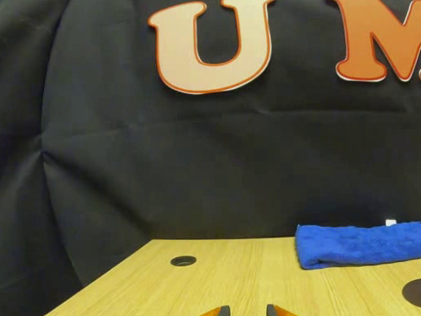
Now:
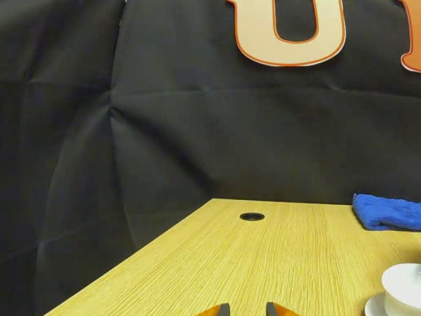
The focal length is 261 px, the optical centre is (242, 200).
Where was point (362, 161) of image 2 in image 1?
[302, 188]
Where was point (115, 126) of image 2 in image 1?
[48, 172]
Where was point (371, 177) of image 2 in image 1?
[313, 205]
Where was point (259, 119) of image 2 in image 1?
[185, 154]
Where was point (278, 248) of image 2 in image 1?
[197, 300]
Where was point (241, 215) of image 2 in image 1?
[173, 260]
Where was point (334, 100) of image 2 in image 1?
[263, 125]
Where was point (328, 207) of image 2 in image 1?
[269, 242]
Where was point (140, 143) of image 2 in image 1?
[72, 186]
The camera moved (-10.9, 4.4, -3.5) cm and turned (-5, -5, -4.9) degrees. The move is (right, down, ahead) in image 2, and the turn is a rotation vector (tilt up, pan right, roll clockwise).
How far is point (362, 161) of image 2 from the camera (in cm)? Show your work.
Match in image 1: (302, 188)
Lens distortion: too large to triangulate
Depth by eye ≈ 58.8 cm
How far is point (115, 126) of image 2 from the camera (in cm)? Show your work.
Match in image 1: (48, 172)
Lens distortion: too large to triangulate
Depth by eye ≈ 60.4 cm
